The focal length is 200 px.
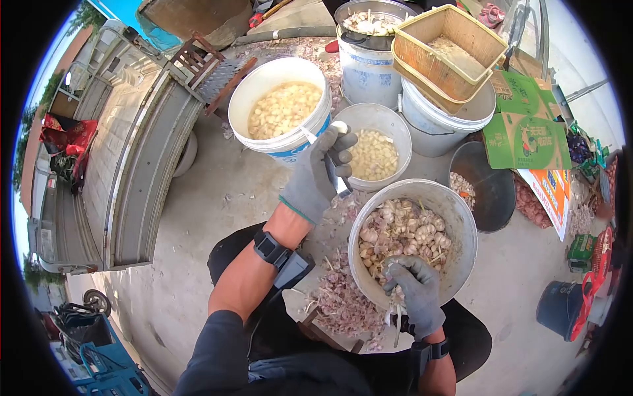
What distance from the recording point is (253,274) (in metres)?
0.28

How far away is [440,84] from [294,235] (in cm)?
45.2

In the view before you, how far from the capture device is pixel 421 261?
0.969 ft

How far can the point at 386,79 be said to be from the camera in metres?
0.59

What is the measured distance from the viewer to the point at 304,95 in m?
0.63

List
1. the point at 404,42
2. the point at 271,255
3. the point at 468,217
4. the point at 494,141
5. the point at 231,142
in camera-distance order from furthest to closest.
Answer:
the point at 231,142, the point at 494,141, the point at 468,217, the point at 404,42, the point at 271,255

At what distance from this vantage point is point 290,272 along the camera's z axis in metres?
0.28

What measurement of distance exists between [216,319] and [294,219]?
19.9 cm

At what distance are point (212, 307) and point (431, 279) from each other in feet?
1.19

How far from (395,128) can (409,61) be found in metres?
0.26

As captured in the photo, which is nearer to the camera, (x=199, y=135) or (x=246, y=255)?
(x=246, y=255)

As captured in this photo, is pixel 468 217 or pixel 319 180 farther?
pixel 468 217

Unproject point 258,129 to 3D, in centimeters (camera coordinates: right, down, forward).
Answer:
(-21.1, -22.6, 62.1)

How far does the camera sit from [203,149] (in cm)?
98.0

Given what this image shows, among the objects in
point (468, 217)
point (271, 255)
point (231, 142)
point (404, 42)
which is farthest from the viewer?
point (231, 142)

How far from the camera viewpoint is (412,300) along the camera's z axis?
0.873 ft

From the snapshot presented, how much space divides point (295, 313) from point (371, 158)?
714mm

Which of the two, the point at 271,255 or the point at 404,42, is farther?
the point at 404,42

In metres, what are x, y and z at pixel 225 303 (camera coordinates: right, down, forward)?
(-0.150, 0.164, 0.258)

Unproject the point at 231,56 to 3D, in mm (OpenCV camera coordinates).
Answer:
(-642, -1002, 1079)

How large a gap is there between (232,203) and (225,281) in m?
0.68

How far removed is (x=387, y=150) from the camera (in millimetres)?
713

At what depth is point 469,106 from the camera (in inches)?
21.86
